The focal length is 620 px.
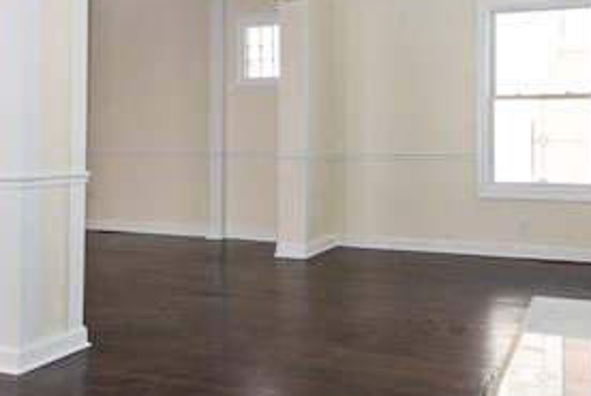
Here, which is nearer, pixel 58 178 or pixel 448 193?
pixel 58 178

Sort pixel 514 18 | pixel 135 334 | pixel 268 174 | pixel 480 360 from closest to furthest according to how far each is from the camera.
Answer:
pixel 480 360 → pixel 135 334 → pixel 514 18 → pixel 268 174

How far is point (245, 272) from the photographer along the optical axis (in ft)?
16.9

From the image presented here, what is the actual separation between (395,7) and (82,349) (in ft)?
12.7

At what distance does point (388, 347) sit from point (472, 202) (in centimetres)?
256

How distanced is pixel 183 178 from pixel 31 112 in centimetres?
393

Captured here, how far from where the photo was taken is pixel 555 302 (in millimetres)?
3922

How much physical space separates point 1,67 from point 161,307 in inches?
70.9

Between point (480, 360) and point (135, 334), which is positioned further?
point (135, 334)

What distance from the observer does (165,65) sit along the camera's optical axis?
7.08 metres

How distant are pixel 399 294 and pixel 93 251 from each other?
10.5 ft

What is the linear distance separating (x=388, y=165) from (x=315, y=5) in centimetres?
165

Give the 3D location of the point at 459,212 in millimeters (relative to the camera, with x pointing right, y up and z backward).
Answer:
(1515, -132, -5546)

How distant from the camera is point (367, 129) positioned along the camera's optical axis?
19.4 ft

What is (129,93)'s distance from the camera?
24.2 ft

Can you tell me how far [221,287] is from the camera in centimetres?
471

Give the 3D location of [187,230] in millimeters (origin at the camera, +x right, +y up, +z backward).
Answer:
(-1128, -316, -7133)

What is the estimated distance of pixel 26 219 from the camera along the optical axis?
10.6 feet

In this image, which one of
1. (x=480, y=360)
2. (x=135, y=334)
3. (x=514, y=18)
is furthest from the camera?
(x=514, y=18)

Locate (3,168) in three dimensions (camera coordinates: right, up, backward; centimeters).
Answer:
(-135, 16, -319)

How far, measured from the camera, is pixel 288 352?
3.32m

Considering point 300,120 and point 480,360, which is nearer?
point 480,360

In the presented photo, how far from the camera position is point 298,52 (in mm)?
5480
